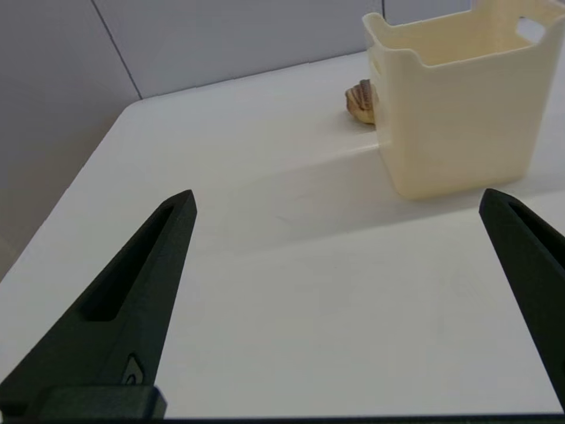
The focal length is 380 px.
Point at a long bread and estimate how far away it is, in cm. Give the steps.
Pixel: (361, 101)
Endpoints: (357, 83), (361, 122)
Apparent span = √((361 − 357)² + (122 − 83)²) = 39 px
Actual span ≈ 4.2 cm
Distance from the camera = focal length × actual span ÷ apparent span = 380 × 4.2 ÷ 39 = 40.9 cm
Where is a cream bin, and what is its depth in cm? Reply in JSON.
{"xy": [462, 124], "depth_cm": 26.8}
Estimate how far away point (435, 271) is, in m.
0.256
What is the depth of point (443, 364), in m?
0.208
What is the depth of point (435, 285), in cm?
24.7
